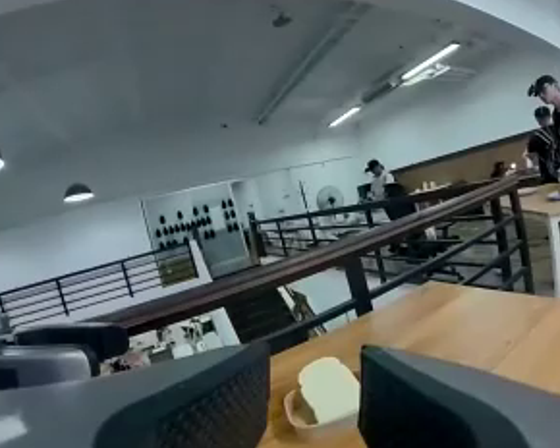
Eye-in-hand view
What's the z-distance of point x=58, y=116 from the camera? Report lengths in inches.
169.2 inches.

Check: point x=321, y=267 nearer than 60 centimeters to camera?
no

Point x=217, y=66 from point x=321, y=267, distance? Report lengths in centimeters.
roughly 443.7 centimeters

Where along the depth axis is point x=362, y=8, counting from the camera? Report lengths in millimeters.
The depth is 3100 millimeters.

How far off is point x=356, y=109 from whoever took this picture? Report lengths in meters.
It's roughly 5.860 meters from the lens.

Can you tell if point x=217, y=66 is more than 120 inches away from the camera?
yes

